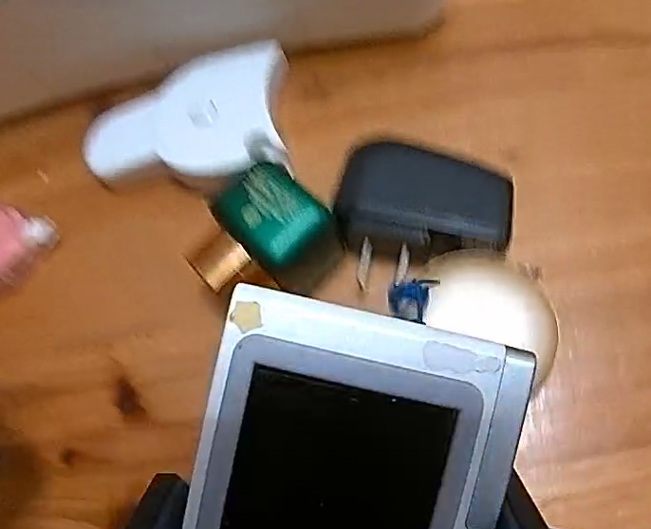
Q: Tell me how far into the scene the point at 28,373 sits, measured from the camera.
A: 208 millimetres
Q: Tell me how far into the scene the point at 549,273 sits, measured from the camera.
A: 191 millimetres
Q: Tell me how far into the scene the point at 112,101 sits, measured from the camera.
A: 242 millimetres
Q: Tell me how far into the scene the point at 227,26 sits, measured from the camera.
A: 210 millimetres
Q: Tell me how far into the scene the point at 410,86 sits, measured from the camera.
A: 222 millimetres
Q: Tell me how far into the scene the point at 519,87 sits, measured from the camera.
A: 216 millimetres
